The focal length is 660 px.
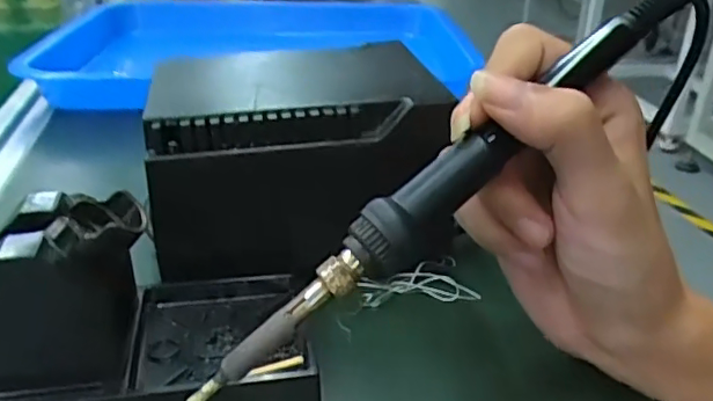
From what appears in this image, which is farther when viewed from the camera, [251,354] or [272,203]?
[272,203]

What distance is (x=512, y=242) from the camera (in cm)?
23.5

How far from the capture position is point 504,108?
20.7 cm

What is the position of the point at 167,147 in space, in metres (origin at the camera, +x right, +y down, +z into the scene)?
(-0.080, -0.022, 0.281)

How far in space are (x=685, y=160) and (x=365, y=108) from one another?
226.5 centimetres

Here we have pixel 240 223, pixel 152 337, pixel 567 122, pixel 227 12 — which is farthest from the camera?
pixel 227 12

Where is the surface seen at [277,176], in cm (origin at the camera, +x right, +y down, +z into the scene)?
(-3.5, -1.1, 29.4)

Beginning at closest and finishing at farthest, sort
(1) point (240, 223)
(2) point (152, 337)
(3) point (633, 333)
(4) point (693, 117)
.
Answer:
(3) point (633, 333)
(2) point (152, 337)
(1) point (240, 223)
(4) point (693, 117)

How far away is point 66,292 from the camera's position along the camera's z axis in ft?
0.729

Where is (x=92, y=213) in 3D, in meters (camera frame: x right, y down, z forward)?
(-0.098, 0.005, 0.244)

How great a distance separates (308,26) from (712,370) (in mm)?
599

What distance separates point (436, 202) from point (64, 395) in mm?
146

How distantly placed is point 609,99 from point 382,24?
22.90 inches

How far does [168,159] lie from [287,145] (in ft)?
0.167

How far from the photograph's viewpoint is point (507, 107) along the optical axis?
0.207 meters

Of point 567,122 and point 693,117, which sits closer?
point 567,122

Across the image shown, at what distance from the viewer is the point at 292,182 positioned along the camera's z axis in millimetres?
296

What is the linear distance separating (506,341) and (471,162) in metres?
0.102

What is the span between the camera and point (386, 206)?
0.209m

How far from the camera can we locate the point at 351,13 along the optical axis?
777 millimetres

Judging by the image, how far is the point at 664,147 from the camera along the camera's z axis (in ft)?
7.621

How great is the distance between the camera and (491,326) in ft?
0.954
